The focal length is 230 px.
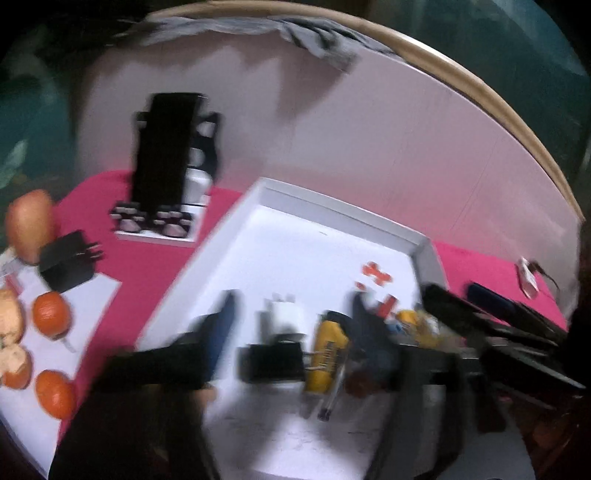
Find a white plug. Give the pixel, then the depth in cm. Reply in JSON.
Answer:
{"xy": [282, 314], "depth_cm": 16.8}

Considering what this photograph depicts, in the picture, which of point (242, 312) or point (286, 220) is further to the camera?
point (286, 220)

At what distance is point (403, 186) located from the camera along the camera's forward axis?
301 mm

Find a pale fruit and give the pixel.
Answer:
(29, 221)

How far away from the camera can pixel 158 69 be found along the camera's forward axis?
20.0 cm

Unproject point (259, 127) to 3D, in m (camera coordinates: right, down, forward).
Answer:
(-0.043, -0.145, 0.263)

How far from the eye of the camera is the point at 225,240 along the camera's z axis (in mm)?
224

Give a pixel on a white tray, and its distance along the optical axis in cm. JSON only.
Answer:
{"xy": [332, 206], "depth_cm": 29.2}

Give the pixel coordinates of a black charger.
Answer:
(66,262)

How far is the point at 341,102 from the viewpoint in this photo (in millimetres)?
237

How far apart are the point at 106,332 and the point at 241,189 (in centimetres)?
25.6

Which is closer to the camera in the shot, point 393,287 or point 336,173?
point 393,287

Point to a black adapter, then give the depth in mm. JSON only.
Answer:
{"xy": [273, 363], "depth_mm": 140}

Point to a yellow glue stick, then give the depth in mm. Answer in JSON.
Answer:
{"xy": [327, 354], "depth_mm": 160}

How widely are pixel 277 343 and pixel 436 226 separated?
0.337 m

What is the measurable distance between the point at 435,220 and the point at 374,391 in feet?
1.003

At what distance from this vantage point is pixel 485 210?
0.307 m

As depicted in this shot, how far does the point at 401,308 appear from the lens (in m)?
0.227

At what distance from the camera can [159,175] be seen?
20.8 centimetres

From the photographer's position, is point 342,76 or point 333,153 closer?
point 342,76

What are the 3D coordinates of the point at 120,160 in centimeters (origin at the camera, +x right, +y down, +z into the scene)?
(-29.0, -13.7, 28.4)

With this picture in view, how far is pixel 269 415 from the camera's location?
4.99 inches

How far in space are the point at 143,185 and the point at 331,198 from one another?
9.03 inches
